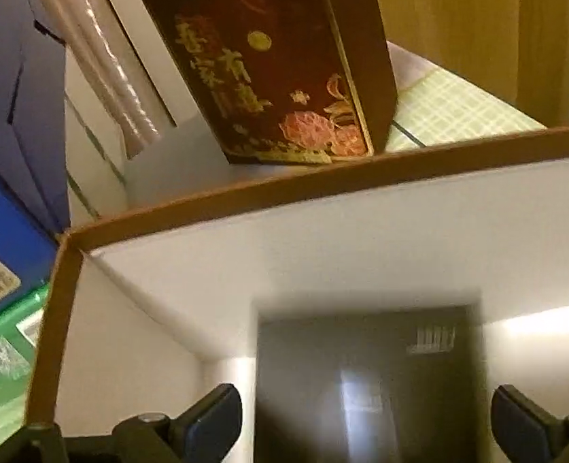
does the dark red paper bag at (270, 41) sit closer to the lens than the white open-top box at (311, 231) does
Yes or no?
No
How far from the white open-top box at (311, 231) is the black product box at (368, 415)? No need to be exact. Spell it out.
Three inches
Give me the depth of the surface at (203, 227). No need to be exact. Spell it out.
Seven inches
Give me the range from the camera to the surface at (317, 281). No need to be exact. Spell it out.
Seven inches
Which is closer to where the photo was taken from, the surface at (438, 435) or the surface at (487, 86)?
The surface at (438, 435)
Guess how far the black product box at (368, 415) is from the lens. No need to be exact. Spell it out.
Seven inches
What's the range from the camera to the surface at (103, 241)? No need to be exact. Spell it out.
Seven inches
